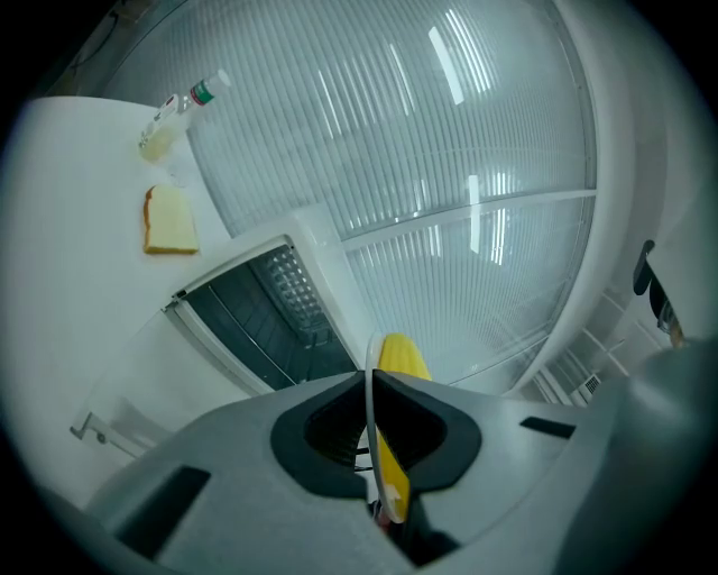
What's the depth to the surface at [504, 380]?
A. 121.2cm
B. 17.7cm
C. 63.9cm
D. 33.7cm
A.
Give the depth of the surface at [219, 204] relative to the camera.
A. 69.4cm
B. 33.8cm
B.
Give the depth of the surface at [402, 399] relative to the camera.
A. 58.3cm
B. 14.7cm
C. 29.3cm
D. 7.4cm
D.
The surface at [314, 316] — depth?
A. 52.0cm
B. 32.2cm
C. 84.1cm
A.
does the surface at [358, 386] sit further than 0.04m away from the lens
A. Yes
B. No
A.
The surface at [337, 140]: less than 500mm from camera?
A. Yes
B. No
A.
